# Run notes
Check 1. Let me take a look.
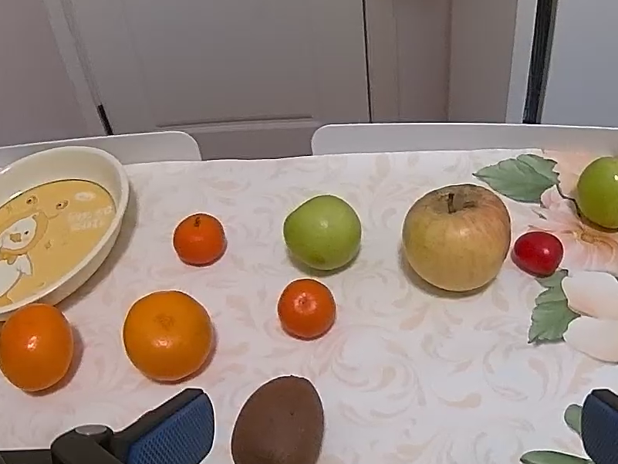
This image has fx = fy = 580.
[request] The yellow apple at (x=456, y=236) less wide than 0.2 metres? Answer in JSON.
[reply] {"result": true}
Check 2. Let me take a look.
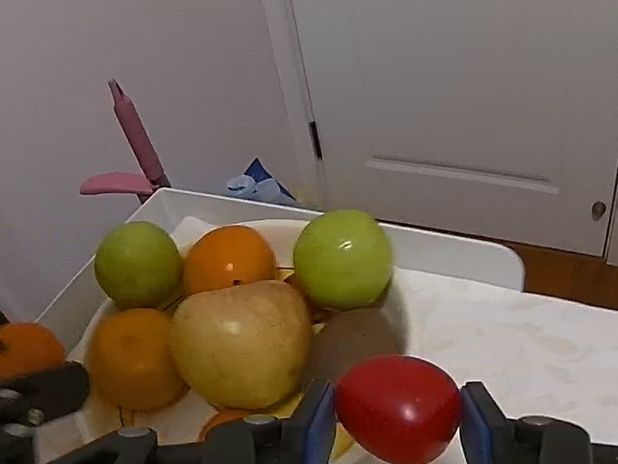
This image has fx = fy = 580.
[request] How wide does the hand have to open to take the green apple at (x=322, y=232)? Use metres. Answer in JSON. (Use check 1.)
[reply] {"result_m": 0.054}
